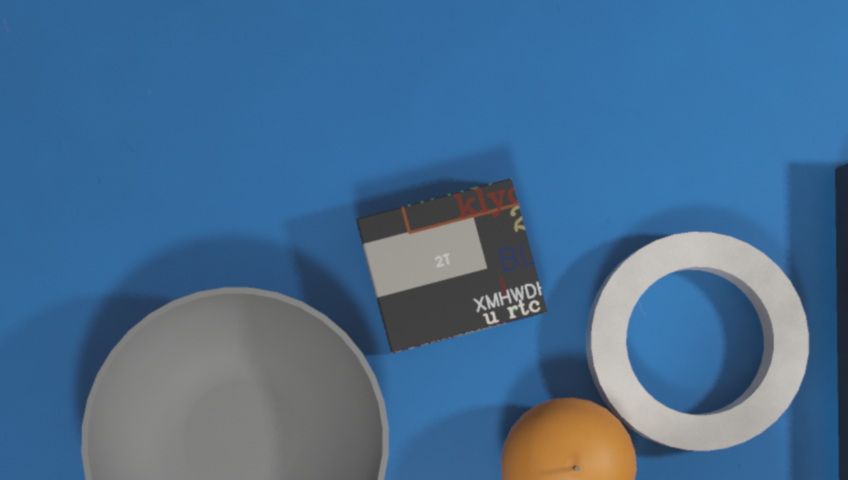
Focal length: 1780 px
(1) Camera distance of the box at <451, 265> in centimeters?
Solution: 90.3 centimeters
(2) Camera distance of the surface at <717, 96> in centimeters?
Solution: 94.4 centimeters
(3) Camera distance of the surface at <513, 237> in centimeters?
Solution: 90.5 centimeters
(4) Camera distance of the surface at <344, 221> in centimeters?
Solution: 93.3 centimeters
(5) Camera distance of the surface at <538, 288> in centimeters?
Solution: 90.3 centimeters
(6) Camera distance of the surface at <114, 383> in centimeters?
Solution: 89.4 centimeters
